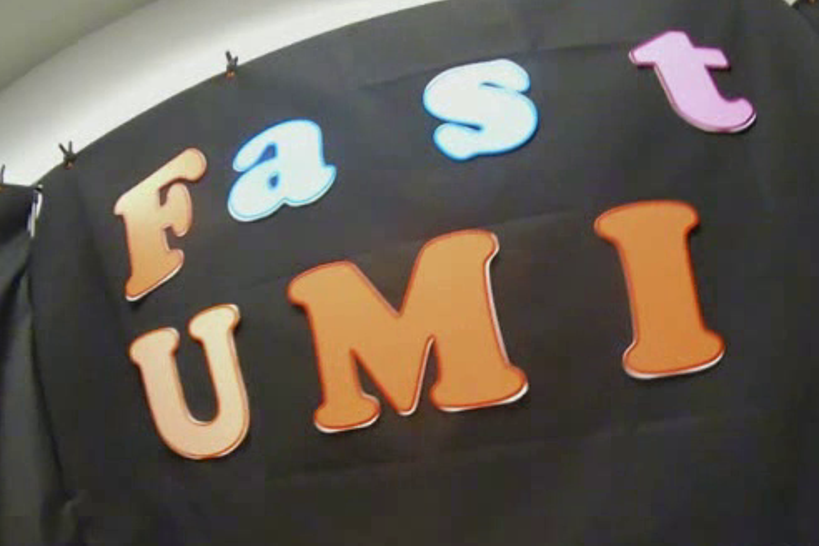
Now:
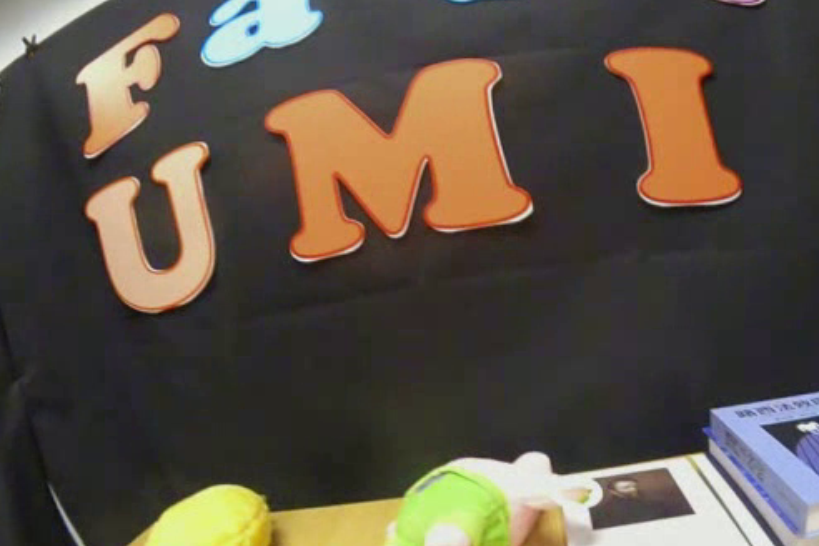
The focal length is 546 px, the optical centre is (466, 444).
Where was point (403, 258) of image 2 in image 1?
[413, 433]
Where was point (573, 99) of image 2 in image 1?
[564, 267]
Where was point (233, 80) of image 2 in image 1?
[259, 238]
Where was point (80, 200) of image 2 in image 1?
[124, 341]
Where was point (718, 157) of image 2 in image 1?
[701, 319]
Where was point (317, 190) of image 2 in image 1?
[336, 365]
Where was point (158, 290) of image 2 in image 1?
[199, 440]
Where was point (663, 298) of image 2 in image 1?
[647, 461]
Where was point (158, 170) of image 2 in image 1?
[195, 326]
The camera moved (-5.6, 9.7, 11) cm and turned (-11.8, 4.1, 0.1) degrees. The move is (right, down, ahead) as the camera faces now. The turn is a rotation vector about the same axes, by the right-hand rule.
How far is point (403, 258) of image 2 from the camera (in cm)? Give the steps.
Match in image 1: (413, 433)
Lens distortion: too large to triangulate
Depth by eye ≈ 72.8 cm
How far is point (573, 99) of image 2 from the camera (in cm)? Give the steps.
Match in image 1: (564, 267)
Lens distortion: too large to triangulate
Depth by eye ≈ 61.4 cm
